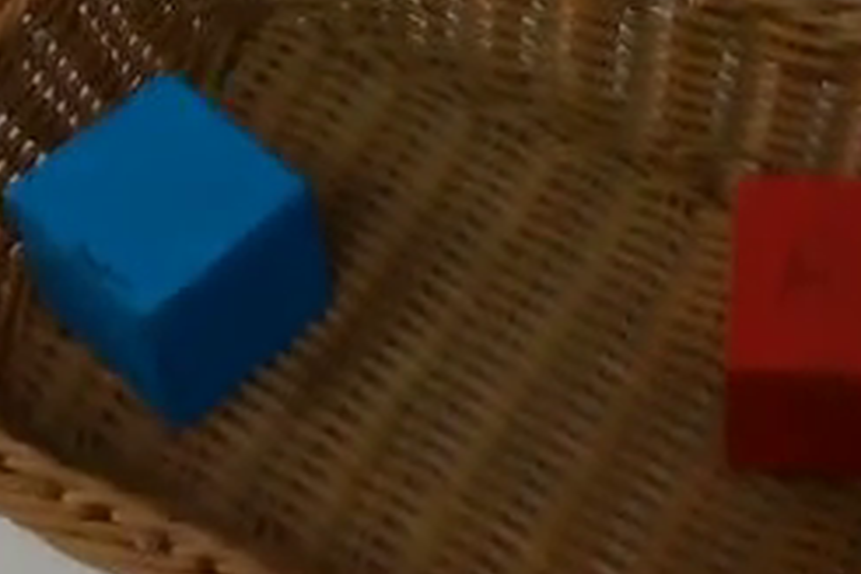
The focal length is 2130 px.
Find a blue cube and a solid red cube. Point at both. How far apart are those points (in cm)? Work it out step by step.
Blue cube: at (176, 250), depth: about 46.3 cm
Solid red cube: at (845, 316), depth: about 44.3 cm
Gap in the image plane: about 14.3 cm
Depth gap = 46.3 - 44.3 = 2.0 cm
Straight-line distance = sqrt(gap in the image plane^2 + depth gap^2) = sqrt(14.3^2 + 2.0^2) = 14.4 cm
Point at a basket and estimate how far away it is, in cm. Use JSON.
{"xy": [519, 82], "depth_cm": 53.7}
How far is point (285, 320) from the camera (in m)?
0.499
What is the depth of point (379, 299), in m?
0.514
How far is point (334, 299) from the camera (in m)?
0.515
